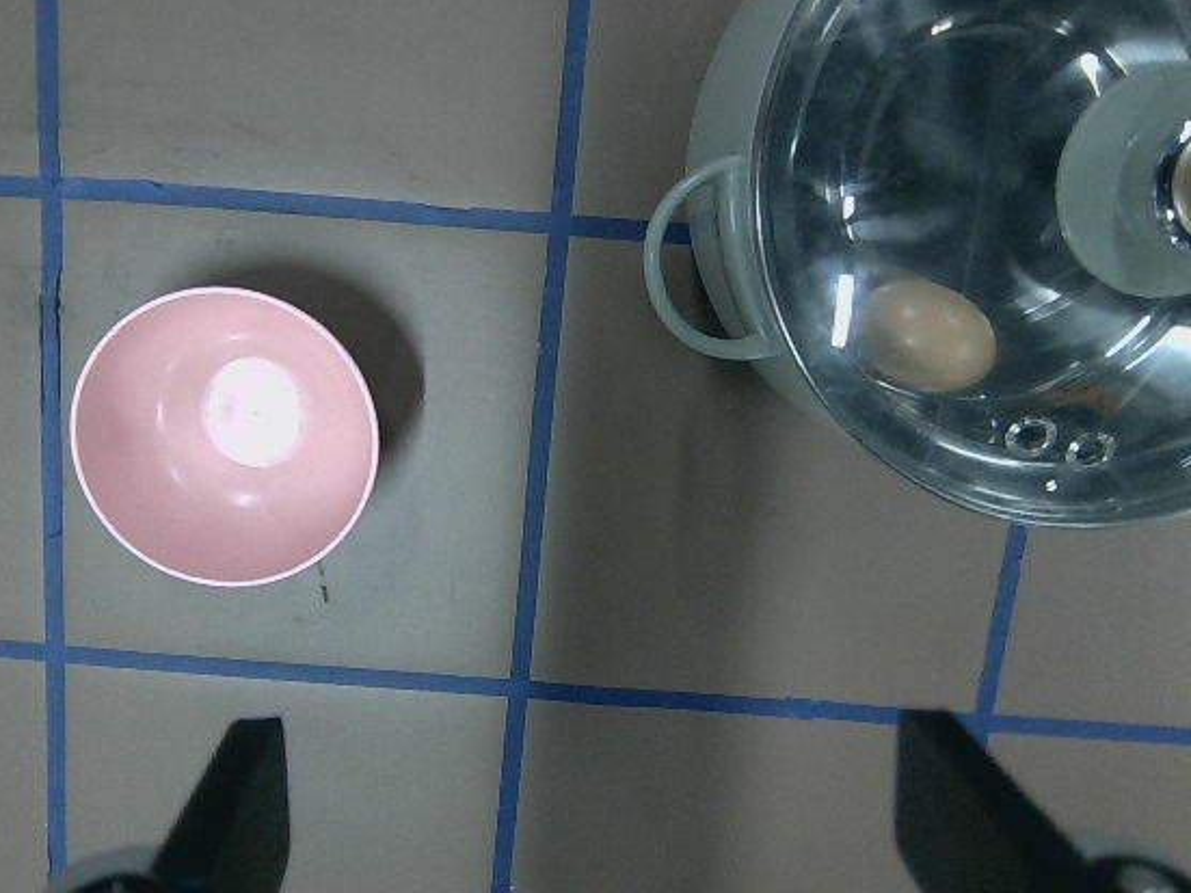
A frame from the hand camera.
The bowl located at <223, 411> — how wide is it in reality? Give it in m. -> Approximately 0.134m
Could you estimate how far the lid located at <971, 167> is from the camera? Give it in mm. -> Approximately 411mm
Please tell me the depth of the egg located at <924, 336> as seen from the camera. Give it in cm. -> Approximately 40.3cm
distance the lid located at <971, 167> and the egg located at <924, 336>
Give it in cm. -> Approximately 7.4cm
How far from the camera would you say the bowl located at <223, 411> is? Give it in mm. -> Approximately 481mm
